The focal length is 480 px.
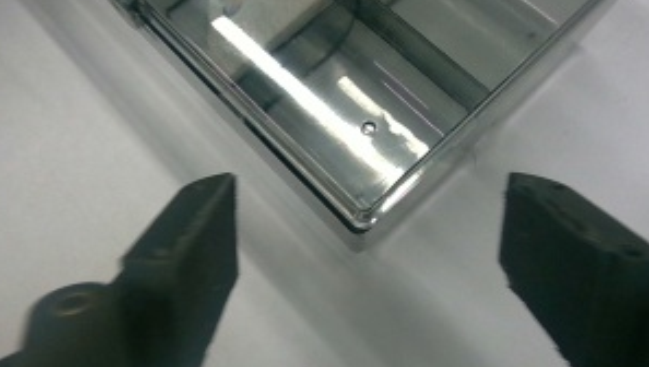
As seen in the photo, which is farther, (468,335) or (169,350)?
(468,335)

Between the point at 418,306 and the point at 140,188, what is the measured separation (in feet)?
0.33

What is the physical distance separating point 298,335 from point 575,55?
140 mm

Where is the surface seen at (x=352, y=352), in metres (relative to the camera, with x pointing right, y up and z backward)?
(0.009, -0.052, -0.145)

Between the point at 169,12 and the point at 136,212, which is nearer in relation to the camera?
the point at 136,212

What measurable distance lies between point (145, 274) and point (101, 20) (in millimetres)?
157

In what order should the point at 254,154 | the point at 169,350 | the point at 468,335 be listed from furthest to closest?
the point at 254,154, the point at 468,335, the point at 169,350

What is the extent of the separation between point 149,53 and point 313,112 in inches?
2.70

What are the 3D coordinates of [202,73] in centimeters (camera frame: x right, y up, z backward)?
(-3.2, 2.9, -12.5)

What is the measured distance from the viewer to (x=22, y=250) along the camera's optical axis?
0.526 ft

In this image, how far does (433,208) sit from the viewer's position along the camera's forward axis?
0.516ft

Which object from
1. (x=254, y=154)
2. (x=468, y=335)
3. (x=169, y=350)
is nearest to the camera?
(x=169, y=350)

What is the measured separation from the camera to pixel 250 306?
0.15m

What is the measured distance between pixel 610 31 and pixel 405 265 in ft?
0.39

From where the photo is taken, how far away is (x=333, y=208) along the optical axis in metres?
0.11

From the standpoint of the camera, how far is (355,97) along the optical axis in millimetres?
171

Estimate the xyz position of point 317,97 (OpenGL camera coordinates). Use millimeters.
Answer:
(-2, 31, -172)

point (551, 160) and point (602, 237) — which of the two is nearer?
point (602, 237)

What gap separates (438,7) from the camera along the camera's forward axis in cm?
18.0

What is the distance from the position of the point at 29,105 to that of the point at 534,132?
184 mm

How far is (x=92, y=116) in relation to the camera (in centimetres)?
17.4

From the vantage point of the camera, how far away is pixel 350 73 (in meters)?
0.17

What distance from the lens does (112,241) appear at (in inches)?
6.28
